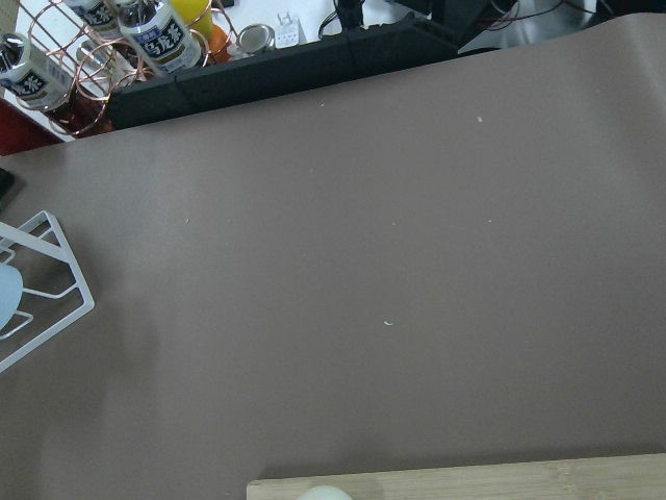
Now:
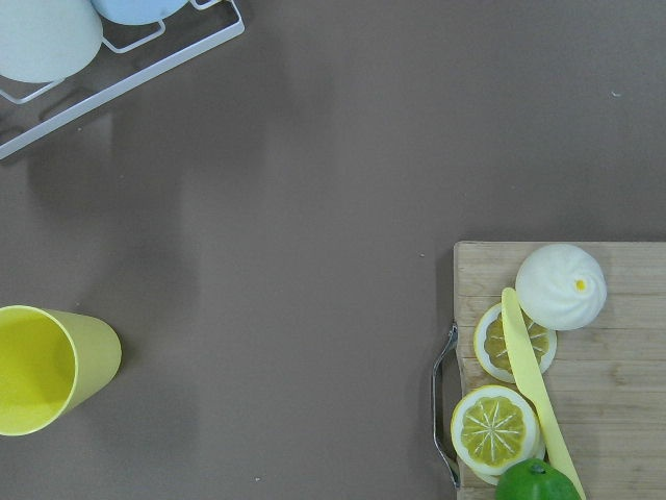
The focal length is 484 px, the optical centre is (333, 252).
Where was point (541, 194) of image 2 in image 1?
[329, 425]
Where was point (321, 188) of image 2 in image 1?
[145, 436]
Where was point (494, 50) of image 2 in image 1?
[284, 296]
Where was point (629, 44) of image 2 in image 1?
[398, 274]
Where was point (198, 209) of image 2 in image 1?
[52, 464]
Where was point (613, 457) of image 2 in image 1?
out of view
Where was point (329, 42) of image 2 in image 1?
[155, 307]
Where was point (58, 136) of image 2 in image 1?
out of view
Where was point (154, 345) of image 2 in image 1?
out of view
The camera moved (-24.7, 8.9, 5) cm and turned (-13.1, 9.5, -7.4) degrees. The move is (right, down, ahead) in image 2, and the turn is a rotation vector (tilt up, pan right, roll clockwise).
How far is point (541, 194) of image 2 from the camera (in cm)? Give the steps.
In image 1: (329, 425)
Lens distortion: small
Without the rotation = (329, 425) rotated by (13.1, -9.5, 7.4) degrees = (235, 303)
Parallax in x = 235 - 541 = -306 px
Pixels from centre = 235 - 333 = -98 px
Depth = (focal length * move right - pixels from centre * move ahead) / parallax = (484 * (-24.7) - (-98) * 5) / (-306) = (-11954.8 - (-490)) / (-306) = -11464.8 / (-306) = 37.5 cm
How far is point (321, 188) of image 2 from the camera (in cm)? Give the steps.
In image 1: (145, 436)
Lens distortion: small
Without the rotation = (145, 436) rotated by (13.1, -9.5, 7.4) degrees = (43, 297)
Parallax in x = 43 - 321 = -278 px
Pixels from centre = 43 - 333 = -290 px
Depth = (focal length * move right - pixels from centre * move ahead) / parallax = (484 * (-24.7) - (-290) * 5) / (-278) = (-11954.8 - (-1450)) / (-278) = -10504.8 / (-278) = 37.8 cm
